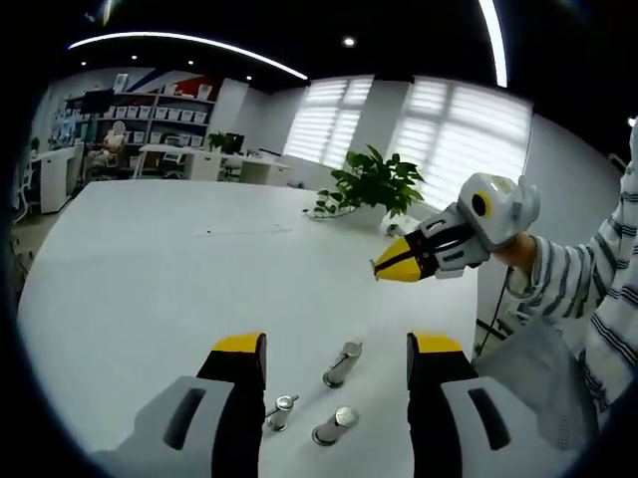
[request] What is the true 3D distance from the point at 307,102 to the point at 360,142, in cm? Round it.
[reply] Roughly 185 cm.
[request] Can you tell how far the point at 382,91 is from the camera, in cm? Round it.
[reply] About 252 cm from the camera.
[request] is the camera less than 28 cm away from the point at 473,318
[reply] No.
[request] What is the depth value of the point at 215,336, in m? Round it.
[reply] It's roughly 0.21 m from the lens.
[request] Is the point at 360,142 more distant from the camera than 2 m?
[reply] Yes.
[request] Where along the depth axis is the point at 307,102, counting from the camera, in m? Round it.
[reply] It's roughly 3.61 m from the lens.
